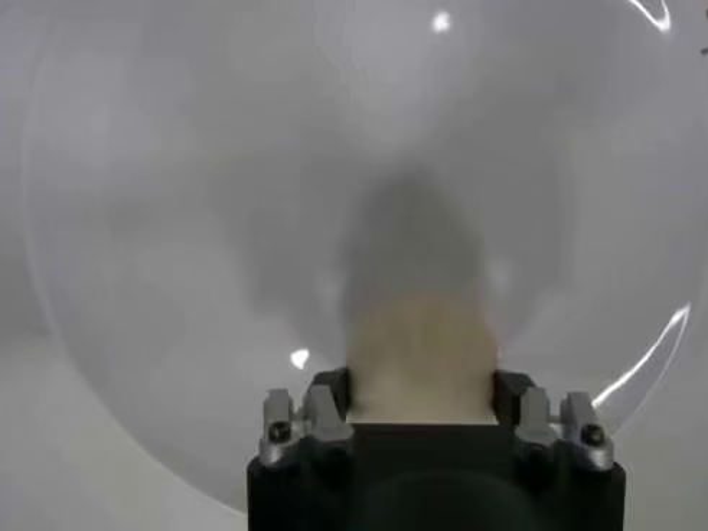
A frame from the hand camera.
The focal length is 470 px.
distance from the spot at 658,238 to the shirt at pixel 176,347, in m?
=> Not visible.
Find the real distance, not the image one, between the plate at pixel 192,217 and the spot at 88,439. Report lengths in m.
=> 0.123 m.
